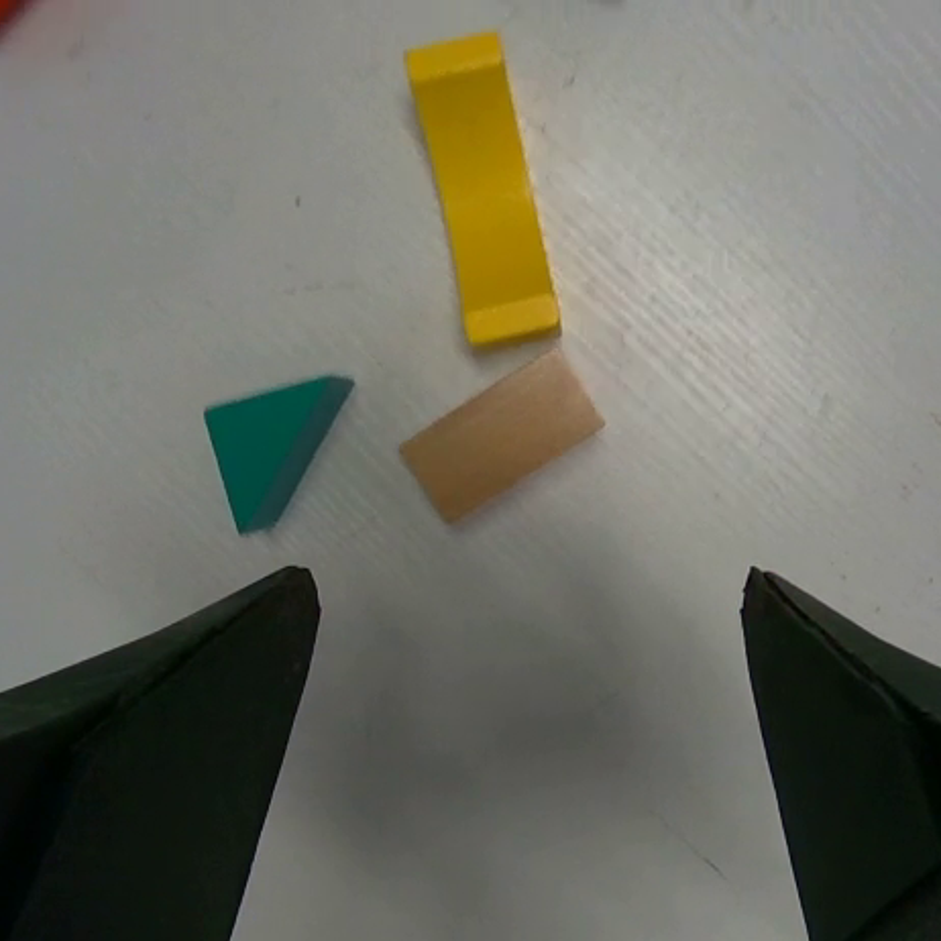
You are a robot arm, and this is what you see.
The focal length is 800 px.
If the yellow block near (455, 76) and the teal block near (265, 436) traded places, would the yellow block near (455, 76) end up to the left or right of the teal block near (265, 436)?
left

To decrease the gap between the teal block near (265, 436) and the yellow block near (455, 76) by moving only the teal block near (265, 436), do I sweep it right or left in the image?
right

